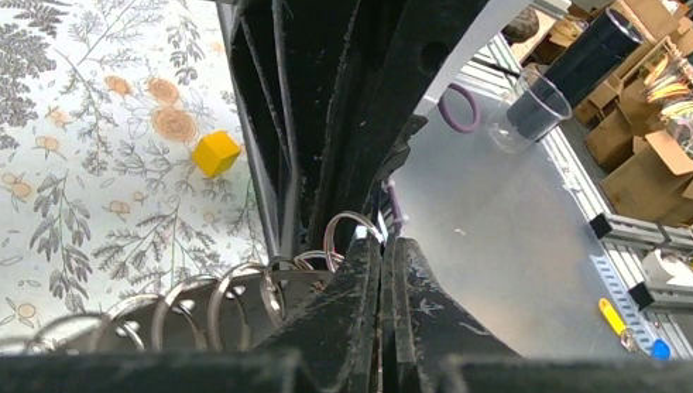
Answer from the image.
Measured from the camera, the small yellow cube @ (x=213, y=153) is 0.50 metres away.
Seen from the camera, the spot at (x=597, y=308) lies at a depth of 0.70 metres.
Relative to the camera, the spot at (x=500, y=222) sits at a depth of 0.70 metres.
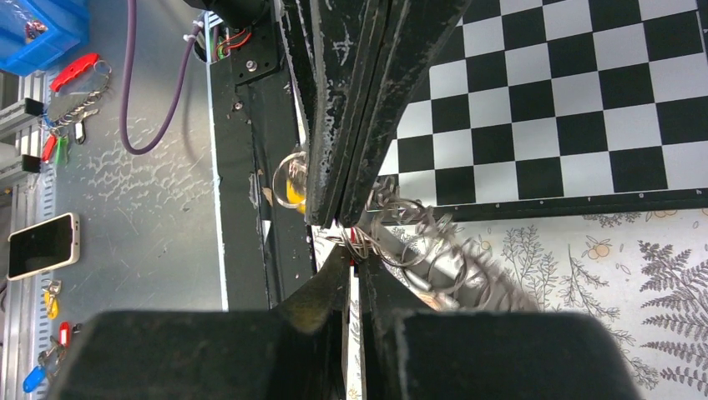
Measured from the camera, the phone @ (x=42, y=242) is 0.57 metres away.
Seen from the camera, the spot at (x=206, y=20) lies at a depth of 0.52 metres.
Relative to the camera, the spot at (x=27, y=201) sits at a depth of 0.62 metres.
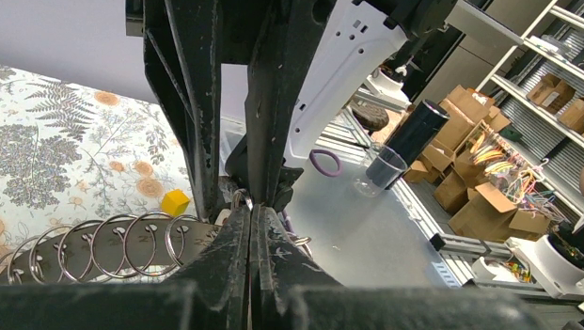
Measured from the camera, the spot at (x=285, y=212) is 0.67 metres away.
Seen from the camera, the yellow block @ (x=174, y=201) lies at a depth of 0.53 metres.
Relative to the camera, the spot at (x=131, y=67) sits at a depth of 0.70 metres.
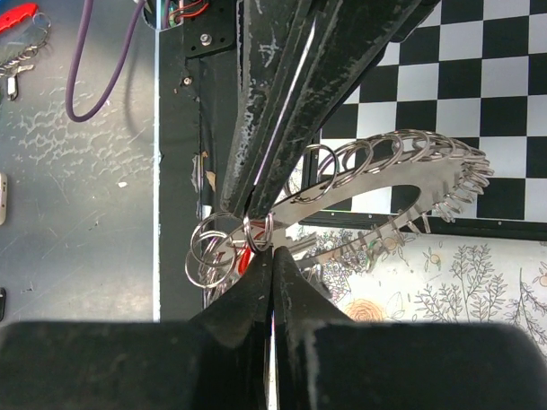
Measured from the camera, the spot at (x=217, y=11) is 0.47 metres away.
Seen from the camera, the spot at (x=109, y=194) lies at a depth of 0.50 metres.
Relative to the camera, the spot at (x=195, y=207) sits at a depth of 0.45 metres.
